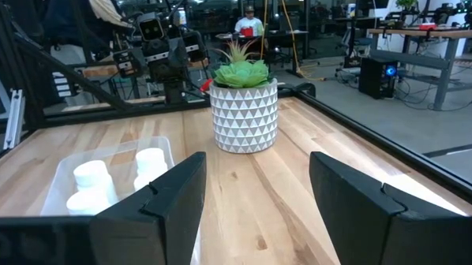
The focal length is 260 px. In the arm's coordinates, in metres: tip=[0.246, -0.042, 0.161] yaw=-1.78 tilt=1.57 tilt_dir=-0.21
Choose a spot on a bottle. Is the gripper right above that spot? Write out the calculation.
Bottle: at (94, 179)
Where the gripper would land: below the image
Offset right in the image ≈ -0.179 m
Offset up in the image ≈ 0.145 m
Image right, in the arm's axes = (cos(yaw), sin(yaw)) = (cos(-1.78), sin(-1.78)) = (-0.208, -0.978)
Image up, in the arm's axes = (-sin(yaw), cos(yaw)) = (0.978, -0.208)
Move = offset right * image right + offset up * image up = -0.179 * (-0.208, -0.978) + 0.145 * (0.978, -0.208) = (0.179, 0.145) m
New position = tip + move = (0.246, -0.042) + (0.179, 0.145) = (0.425, 0.103) m
Length of the move = sqrt(0.179^2 + 0.145^2) = 0.230 m
Lined up (within 0.02 m)? 0.230 >= 0.02, so no
